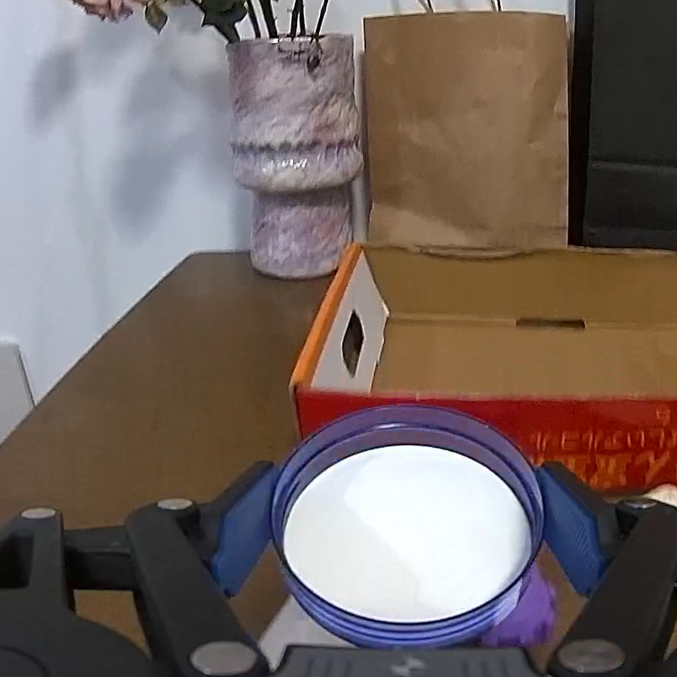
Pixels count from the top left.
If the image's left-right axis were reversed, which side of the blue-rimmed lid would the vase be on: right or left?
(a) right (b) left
a
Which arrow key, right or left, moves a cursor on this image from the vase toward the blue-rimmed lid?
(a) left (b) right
b
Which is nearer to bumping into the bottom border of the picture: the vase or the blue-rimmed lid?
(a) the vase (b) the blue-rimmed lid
b
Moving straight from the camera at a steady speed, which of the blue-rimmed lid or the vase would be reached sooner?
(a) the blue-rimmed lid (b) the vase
a
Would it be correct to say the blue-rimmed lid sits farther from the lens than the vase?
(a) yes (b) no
b
